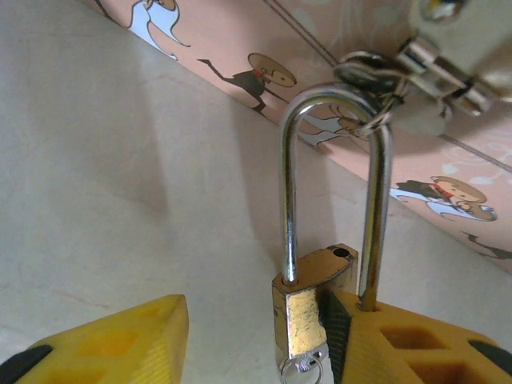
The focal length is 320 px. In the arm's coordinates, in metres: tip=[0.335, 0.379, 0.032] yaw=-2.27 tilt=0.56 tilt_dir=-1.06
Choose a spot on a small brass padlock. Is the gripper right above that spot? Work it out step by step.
Small brass padlock: at (308, 308)
Spot straight below the gripper: (247, 297)
Gap right in the picture ≈ 0.016 m
Gap up in the picture ≈ 0.000 m
Picture right, in the arm's axes = (cos(yaw), sin(yaw)) = (cos(-2.27), sin(-2.27)) = (-0.644, -0.765)
Picture up, in the arm's axes = (-sin(yaw), cos(yaw)) = (0.765, -0.644)
Move = gap right × picture right + gap up × picture up = 0.016 × (-0.644, -0.765) + 0.000 × (0.765, -0.644) = (-0.010, -0.012) m
Target = tip + move = (0.335, 0.379) + (-0.010, -0.012) = (0.325, 0.367) m
Distance to move = √((-0.010)² + (-0.012)²) = 0.016 m
Lined up (within 0.02 m)? 0.016 < 0.02, so yes
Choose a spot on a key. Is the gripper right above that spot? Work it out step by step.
Key: at (302, 370)
Spot straight below the gripper: (247, 297)
Gap right in the picture ≈ 0.017 m
Gap up in the picture ≈ -0.023 m
Picture right, in the arm's axes = (cos(yaw), sin(yaw)) = (cos(-2.27), sin(-2.27)) = (-0.644, -0.765)
Picture up, in the arm's axes = (-sin(yaw), cos(yaw)) = (0.765, -0.644)
Move = gap right × picture right + gap up × picture up = 0.017 × (-0.644, -0.765) + (-0.023) × (0.765, -0.644) = (-0.029, 0.002) m
Target = tip + move = (0.335, 0.379) + (-0.029, 0.002) = (0.306, 0.381) m
Distance to move = √((-0.029)² + 0.002²) = 0.029 m
Lined up (within 0.02 m)? 0.029 ≥ 0.02, so no
